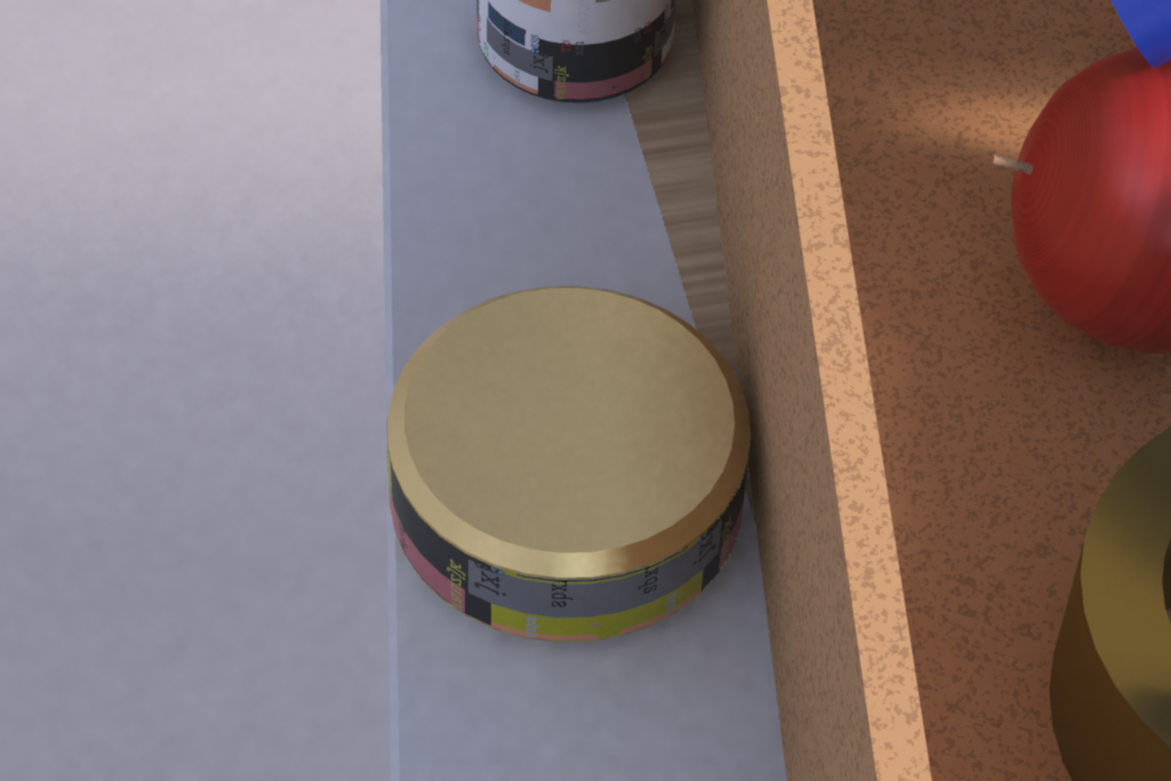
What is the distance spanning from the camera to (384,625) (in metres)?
1.46

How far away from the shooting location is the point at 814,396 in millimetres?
640

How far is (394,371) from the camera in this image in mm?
780

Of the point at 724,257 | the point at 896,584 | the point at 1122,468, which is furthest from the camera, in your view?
the point at 724,257

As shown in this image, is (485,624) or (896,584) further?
(485,624)

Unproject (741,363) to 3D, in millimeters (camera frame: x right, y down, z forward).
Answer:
(38, -7, 772)

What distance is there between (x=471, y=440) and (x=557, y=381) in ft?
0.09

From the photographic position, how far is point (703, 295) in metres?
0.80

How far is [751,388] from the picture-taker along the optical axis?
0.75m

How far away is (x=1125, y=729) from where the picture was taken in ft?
2.21

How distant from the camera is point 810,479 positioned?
65.2 cm

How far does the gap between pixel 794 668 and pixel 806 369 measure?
0.251 feet

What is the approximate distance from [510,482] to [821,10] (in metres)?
0.20

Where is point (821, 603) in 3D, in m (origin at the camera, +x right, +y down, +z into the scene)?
(0.048, 0.043, 0.640)

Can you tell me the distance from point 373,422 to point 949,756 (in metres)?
0.84

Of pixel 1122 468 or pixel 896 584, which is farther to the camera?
pixel 1122 468

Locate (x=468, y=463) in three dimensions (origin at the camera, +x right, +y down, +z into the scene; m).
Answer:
(-0.027, 0.017, 0.720)

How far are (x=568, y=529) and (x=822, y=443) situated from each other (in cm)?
9.7

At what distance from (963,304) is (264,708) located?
2.293 feet

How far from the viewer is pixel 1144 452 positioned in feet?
2.32

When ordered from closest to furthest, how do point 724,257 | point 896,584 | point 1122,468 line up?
1. point 896,584
2. point 1122,468
3. point 724,257

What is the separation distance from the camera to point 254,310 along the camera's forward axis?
156.7 cm
